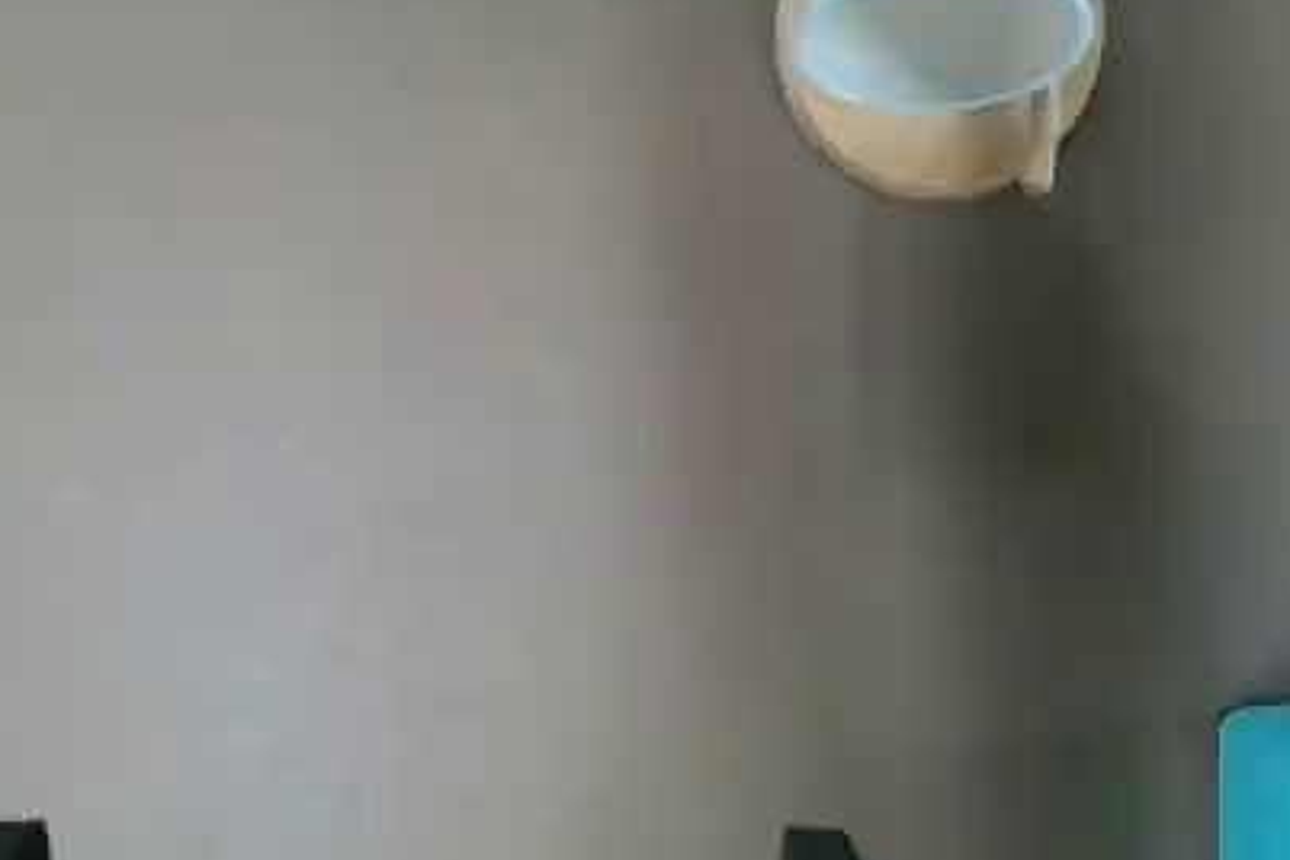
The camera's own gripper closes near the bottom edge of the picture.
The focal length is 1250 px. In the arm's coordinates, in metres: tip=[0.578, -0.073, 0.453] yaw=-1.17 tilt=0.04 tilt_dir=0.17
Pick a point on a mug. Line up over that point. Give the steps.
Mug: pixel (951, 4)
Spot straight below the gripper: (479, 468)
Gap right in the picture ≈ 0.153 m
Gap up in the picture ≈ 0.166 m
Picture right, in the arm's axes = (cos(yaw), sin(yaw)) = (cos(-1.17), sin(-1.17)) = (0.390, -0.921)
Picture up, in the arm's axes = (-sin(yaw), cos(yaw)) = (0.921, 0.390)
Move = gap right · picture right + gap up · picture up = 0.153 · (0.390, -0.921) + 0.166 · (0.921, 0.390) = (0.213, -0.076) m
Target = tip + move = (0.578, -0.073) + (0.213, -0.076) = (0.791, -0.149) m
Length of the move = √(0.213² + (-0.076)²) = 0.226 m
Lined up to begin with (within 0.02 m)? 0.226 ≥ 0.02, so no
